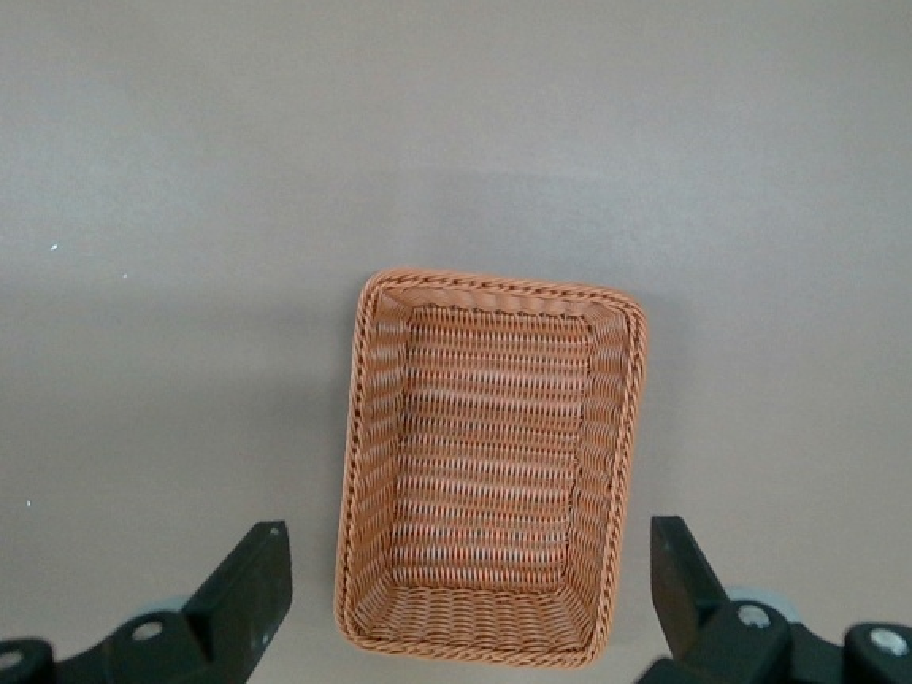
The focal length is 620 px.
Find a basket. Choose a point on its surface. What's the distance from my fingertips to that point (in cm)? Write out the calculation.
Where the fingertips would meet: at (470, 529), depth ≈ 16.4 cm
Basket: at (495, 391), depth ≈ 57.1 cm
Forward = object depth - fingertip depth = 57.1 - 16.4 = 40.7 cm
Right of the fingertips ≈ -0.4 cm
Down from the fingertips ≈ 2.0 cm
Total distance = √(forward² + right² + down²) = √(40.7² + (-0.4)² + 2.0²) = 40.8 cm
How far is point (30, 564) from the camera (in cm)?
58.3
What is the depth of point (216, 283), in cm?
56.7
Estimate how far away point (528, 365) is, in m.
0.570
